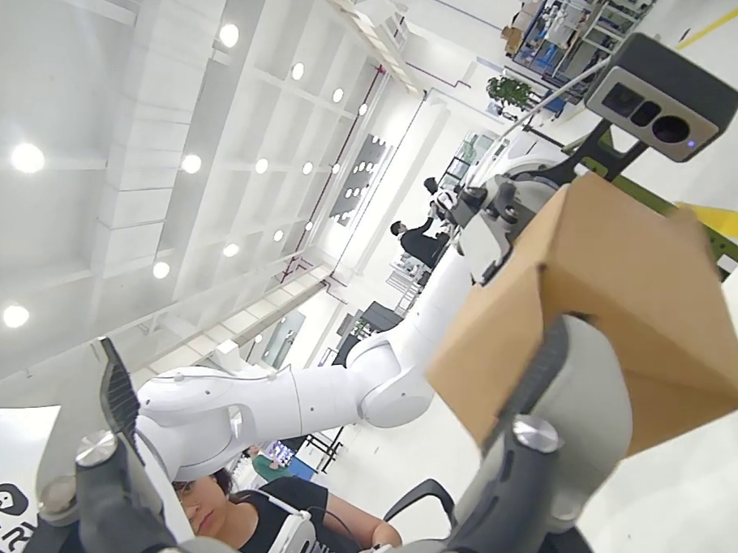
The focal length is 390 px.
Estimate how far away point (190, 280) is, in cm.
523.7
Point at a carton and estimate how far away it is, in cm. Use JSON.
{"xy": [595, 254], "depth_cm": 14.0}
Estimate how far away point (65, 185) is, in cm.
357.9
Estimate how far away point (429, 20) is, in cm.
366.1
